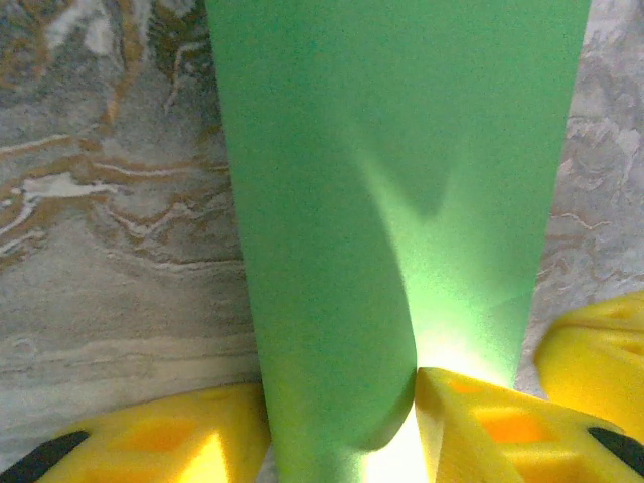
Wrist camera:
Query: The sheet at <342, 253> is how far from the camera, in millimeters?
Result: Roughly 74 millimeters from the viewpoint.
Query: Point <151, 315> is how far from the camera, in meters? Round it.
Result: 0.07 meters from the camera.
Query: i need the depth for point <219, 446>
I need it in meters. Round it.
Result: Around 0.07 meters.
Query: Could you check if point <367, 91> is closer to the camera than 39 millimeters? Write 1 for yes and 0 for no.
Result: 0
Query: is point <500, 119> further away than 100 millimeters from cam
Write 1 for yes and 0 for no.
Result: 0
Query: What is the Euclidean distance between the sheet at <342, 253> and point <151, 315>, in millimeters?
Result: Best guess: 36 millimeters.
